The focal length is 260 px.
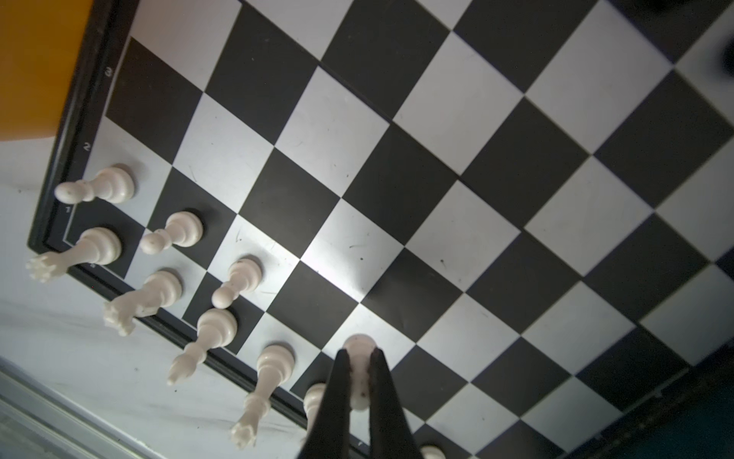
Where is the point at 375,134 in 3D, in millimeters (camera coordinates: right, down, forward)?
(8, -32, 106)

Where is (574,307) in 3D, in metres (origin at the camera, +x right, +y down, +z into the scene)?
(0.101, 0.039, 0.119)

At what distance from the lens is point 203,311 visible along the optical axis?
0.14 m

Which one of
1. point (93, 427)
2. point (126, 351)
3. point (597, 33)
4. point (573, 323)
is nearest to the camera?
point (597, 33)

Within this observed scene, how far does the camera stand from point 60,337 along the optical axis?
0.18 m

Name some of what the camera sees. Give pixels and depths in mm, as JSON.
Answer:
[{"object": "white pawn", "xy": [358, 345], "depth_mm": 95}, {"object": "board", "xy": [492, 131], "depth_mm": 102}]

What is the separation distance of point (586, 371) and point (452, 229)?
98 mm

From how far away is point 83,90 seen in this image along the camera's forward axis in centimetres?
11.2

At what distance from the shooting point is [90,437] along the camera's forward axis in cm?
21.0

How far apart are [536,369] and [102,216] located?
230 millimetres

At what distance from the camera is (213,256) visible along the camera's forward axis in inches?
5.05

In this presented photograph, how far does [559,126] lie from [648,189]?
1.76 inches

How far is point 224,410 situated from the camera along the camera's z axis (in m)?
0.19

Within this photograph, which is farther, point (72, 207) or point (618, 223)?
point (72, 207)

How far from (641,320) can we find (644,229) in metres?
0.04

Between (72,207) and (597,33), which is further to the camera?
(72,207)

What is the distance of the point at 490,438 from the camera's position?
143mm

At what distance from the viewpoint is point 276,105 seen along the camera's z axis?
0.11 meters
